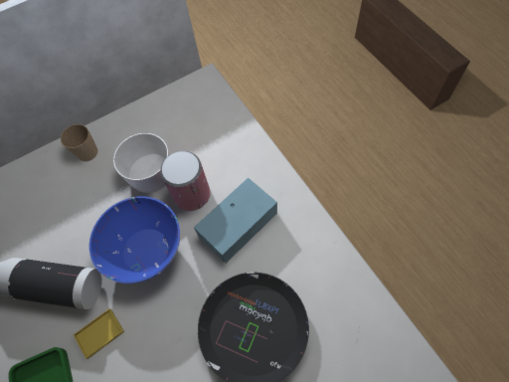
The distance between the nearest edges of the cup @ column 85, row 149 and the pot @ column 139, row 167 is 7 centimetres.
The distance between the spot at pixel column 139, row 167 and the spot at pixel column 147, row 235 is 15 centimetres.
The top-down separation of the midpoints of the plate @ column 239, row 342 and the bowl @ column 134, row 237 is 25 centimetres.
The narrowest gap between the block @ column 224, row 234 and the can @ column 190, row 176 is 4 centimetres.
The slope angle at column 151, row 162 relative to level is 0 degrees.
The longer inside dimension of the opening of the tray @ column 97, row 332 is 7 centimetres.
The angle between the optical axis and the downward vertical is 27 degrees.
